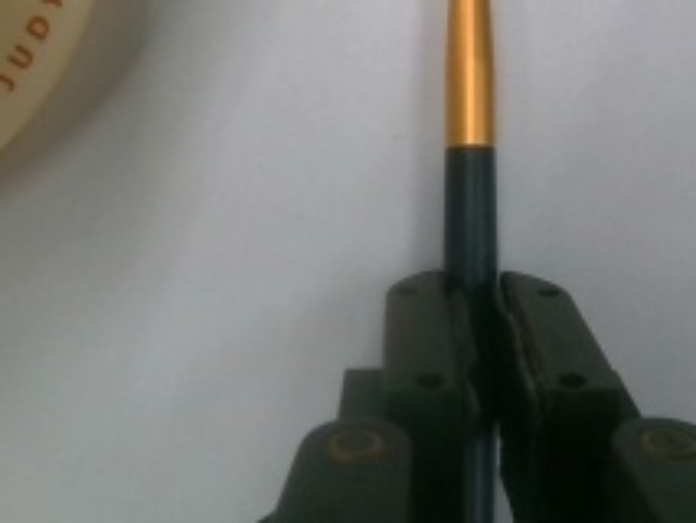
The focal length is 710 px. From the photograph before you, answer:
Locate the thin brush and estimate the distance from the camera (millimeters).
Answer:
(468,57), 108 millimeters

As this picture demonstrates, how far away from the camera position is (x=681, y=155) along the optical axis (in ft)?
0.36

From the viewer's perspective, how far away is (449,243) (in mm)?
102

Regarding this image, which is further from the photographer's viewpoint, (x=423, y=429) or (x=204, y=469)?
(x=204, y=469)

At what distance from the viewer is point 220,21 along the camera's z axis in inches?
4.47

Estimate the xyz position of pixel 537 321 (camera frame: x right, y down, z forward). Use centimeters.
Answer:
(2.3, 0.7, 8.2)

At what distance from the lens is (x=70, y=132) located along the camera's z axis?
11.4cm

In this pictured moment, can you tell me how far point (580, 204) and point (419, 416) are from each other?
5.6cm

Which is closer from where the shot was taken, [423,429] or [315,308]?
[423,429]

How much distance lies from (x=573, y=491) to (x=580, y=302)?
46mm

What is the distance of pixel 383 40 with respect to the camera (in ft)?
0.37

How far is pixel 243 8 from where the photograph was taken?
4.47 inches

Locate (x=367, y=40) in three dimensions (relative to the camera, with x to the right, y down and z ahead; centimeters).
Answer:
(0.3, -3.5, 11.3)

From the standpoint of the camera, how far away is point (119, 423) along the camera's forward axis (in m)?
0.11

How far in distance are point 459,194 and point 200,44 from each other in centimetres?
4.7

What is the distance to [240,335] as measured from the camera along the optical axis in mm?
112

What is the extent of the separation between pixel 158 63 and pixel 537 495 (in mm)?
85
